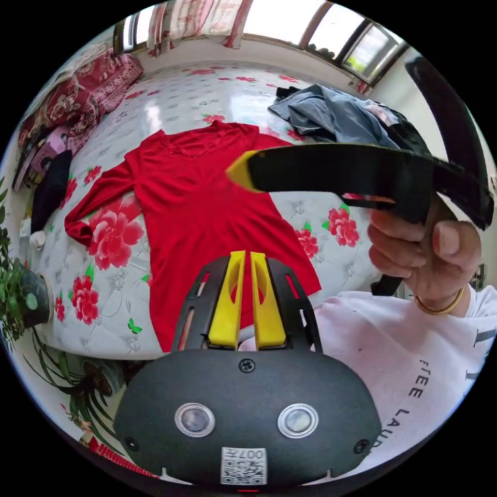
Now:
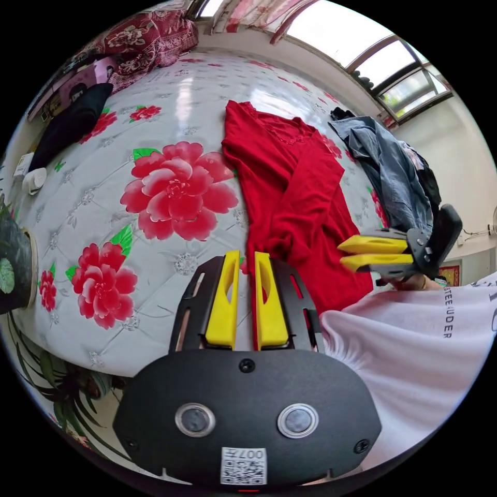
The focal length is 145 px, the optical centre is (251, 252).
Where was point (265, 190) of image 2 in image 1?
[162, 216]
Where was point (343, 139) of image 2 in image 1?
[287, 119]
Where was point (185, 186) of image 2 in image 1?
[113, 232]
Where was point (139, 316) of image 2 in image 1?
[101, 318]
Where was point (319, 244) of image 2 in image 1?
[218, 251]
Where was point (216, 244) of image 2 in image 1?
[132, 268]
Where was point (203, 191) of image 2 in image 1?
[123, 233]
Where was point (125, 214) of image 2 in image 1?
[89, 258]
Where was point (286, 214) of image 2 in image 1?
[180, 231]
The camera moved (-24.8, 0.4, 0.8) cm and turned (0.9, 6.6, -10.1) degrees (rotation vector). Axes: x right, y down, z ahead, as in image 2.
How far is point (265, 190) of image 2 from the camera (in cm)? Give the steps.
Match in image 1: (162, 216)
Lens distortion: too large to triangulate
Depth by eye ≈ 26.5 cm
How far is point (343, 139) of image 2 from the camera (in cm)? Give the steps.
Match in image 1: (287, 119)
Lens distortion: too large to triangulate
Depth by eye ≈ 49.8 cm
